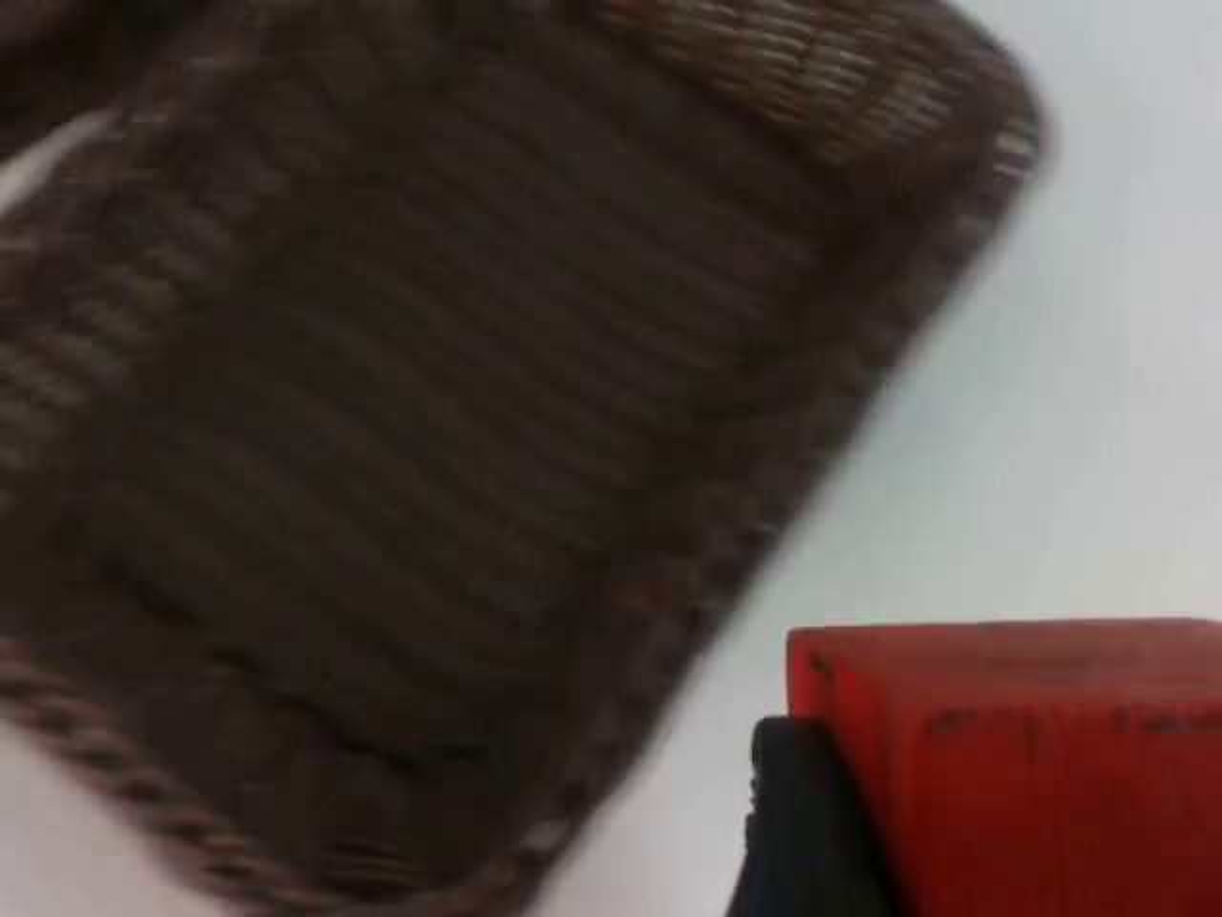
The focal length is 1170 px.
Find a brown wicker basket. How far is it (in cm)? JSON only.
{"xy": [443, 335], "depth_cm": 32.5}
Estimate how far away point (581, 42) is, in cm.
36.0
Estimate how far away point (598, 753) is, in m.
0.24
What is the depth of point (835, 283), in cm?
31.6
